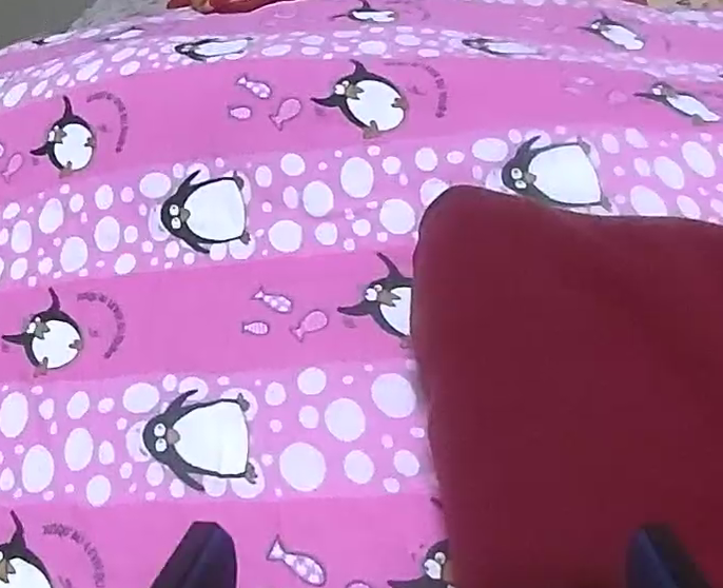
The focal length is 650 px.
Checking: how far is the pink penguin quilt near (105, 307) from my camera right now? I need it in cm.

33.8 cm

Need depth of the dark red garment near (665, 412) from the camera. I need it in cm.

18.1 cm

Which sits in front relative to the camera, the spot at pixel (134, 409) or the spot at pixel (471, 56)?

The spot at pixel (134, 409)

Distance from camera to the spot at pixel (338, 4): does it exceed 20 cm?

Yes

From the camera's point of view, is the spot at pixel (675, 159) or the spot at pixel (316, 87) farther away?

The spot at pixel (316, 87)

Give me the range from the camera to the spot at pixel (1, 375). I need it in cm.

30.9 cm

